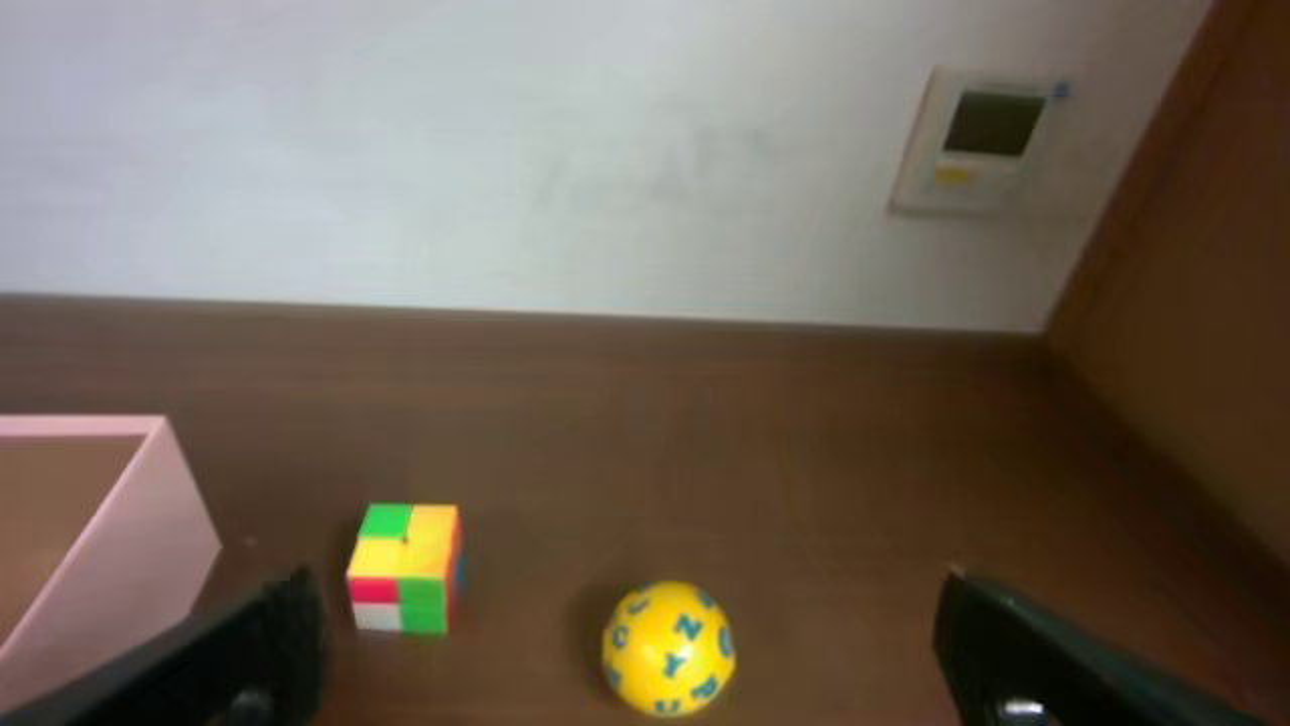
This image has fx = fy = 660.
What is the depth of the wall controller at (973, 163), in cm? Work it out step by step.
Real size ≈ 11.9 cm
Edge pixels: (957, 211), (1002, 77)
Apparent size = sqrt((1002 - 957)^2 + (211 - 77)^2) = 141 px
Depth = focal length * real size / apparent size = 660 * 11.9 / 141 = 55.7 cm
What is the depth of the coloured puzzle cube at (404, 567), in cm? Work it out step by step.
Real size ≈ 6.9 cm
Edge pixels: (404, 505), (404, 632)
Apparent size = 632 - 505 = 127 px
Depth = focal length * real size / apparent size = 660 * 6.9 / 127 = 35.9 cm
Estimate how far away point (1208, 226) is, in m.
0.548
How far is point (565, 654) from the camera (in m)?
0.362
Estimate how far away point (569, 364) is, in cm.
58.9
